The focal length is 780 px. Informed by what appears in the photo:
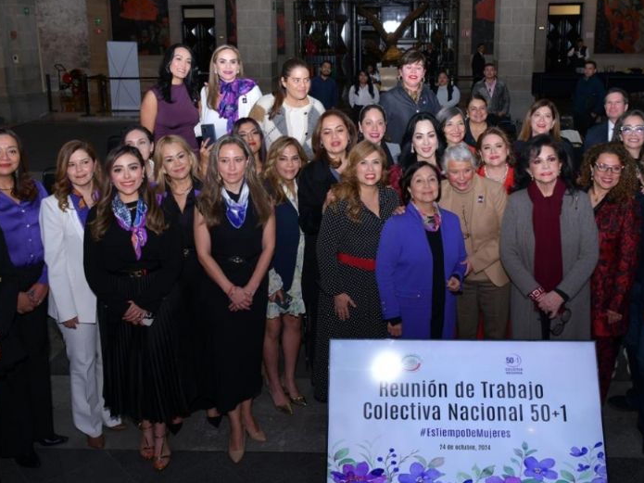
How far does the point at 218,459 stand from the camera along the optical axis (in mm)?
4816

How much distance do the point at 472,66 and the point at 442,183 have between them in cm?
1692

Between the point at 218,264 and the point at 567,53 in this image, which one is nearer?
the point at 218,264

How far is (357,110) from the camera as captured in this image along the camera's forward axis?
15468mm

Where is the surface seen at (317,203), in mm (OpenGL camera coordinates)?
(-30, 257, -5262)

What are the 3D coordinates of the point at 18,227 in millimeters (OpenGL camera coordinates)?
(-1781, 82, -4669)

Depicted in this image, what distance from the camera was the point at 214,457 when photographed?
4840 mm

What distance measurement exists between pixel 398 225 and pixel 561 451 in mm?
1693

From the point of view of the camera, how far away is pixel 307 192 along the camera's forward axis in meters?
5.28

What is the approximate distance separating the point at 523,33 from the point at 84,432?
14735mm

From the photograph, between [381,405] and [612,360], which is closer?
[381,405]

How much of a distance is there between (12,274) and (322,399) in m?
2.25

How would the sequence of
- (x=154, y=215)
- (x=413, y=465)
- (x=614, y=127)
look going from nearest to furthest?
(x=413, y=465)
(x=154, y=215)
(x=614, y=127)

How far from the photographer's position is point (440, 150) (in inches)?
220

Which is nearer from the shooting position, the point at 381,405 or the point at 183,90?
the point at 381,405

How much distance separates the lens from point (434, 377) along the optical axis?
360 centimetres

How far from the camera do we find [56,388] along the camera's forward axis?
5.95 m

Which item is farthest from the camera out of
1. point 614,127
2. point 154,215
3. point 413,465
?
point 614,127

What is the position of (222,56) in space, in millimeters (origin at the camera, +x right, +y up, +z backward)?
(-794, 1488, -6294)

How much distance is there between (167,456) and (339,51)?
20.3m

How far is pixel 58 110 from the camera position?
20.8m

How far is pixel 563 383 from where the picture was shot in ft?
11.6

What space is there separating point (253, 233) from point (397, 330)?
1.06 m
